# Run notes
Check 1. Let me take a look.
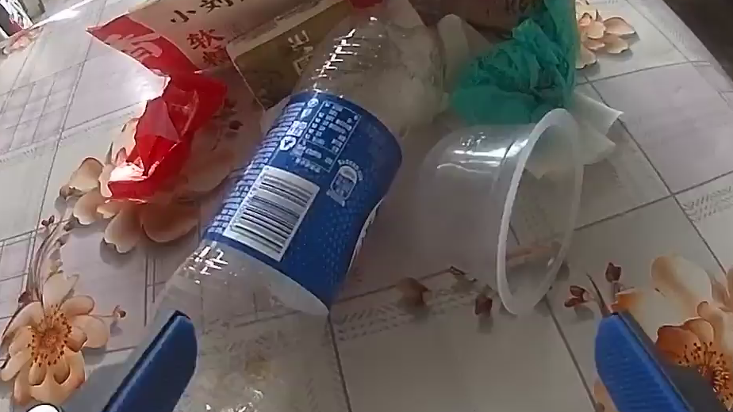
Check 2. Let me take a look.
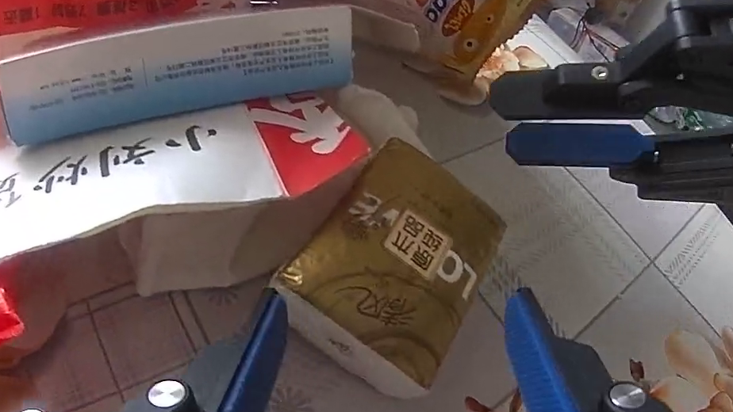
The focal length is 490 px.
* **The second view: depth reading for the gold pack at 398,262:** 143 mm
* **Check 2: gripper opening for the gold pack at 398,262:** 72 mm
